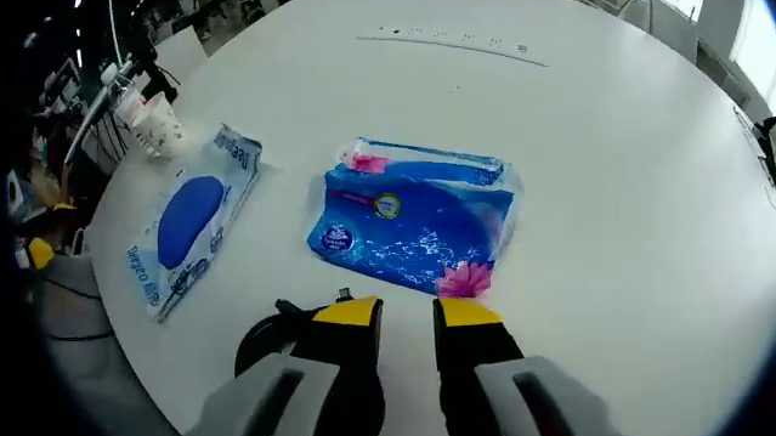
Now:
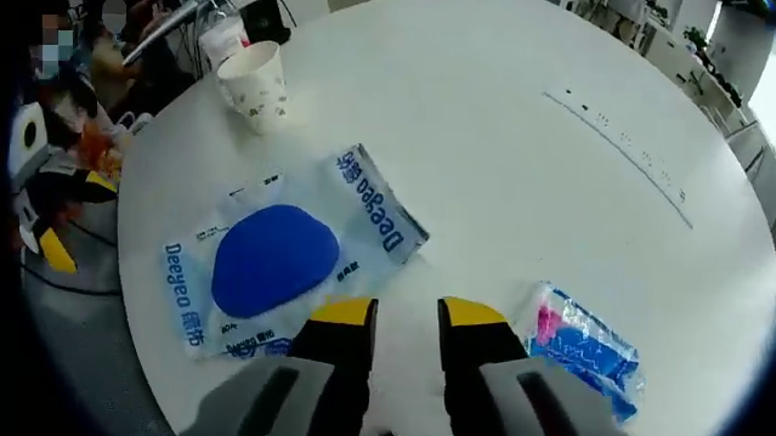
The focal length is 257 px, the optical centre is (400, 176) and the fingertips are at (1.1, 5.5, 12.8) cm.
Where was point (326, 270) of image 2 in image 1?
[218, 201]
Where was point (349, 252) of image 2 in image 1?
[227, 183]
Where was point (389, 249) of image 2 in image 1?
[245, 167]
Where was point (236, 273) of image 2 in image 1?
[170, 238]
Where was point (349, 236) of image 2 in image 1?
[226, 175]
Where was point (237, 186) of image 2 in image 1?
[161, 189]
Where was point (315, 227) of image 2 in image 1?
[207, 181]
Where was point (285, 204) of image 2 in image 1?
[190, 179]
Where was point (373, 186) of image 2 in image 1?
[231, 139]
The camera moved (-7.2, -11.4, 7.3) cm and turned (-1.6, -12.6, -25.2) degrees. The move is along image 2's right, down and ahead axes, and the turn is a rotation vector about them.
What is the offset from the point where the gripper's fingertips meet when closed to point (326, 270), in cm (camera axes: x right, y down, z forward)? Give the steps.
In image 1: (218, 201)
Lens distortion: too large to triangulate
Depth ~ 16.1 cm
Right of the camera ~ -5.0 cm
Down from the camera ~ 6.3 cm
Offset = (right, down, depth) - fingertips = (-5.0, 6.3, 16.1) - (1.1, 5.5, 12.8) = (-6.1, 0.8, 3.3) cm
Would closing now pinch that exact spot? no
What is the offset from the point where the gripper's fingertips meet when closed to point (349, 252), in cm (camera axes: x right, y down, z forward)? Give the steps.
In image 1: (227, 183)
Lens distortion: too large to triangulate
Depth ~ 16.8 cm
Right of the camera ~ -3.5 cm
Down from the camera ~ 5.2 cm
Offset = (right, down, depth) - fingertips = (-3.5, 5.2, 16.8) - (1.1, 5.5, 12.8) = (-4.6, -0.3, 4.0) cm
Would closing now pinch that exact spot? no
